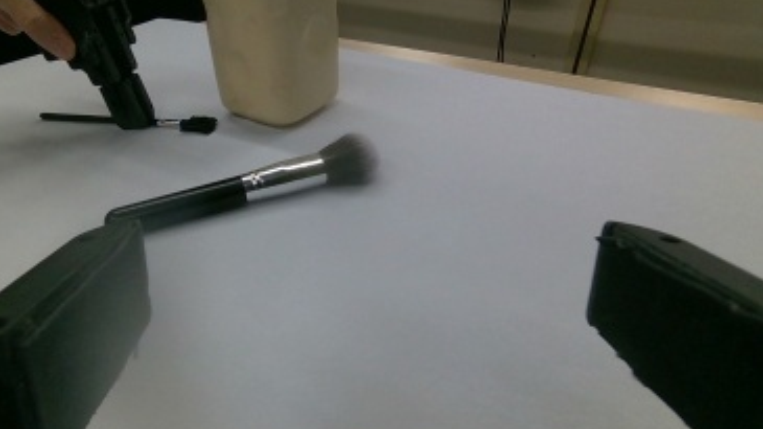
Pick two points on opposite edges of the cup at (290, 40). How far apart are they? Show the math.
Real size ~ 9.7 cm
Endpoints: (210, 45), (338, 38)
Size in the image = sqrt((338 - 210)**2 + (45 - 38)**2) = 128 px
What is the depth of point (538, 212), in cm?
25.5
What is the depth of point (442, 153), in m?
0.314
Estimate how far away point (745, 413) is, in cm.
6.3
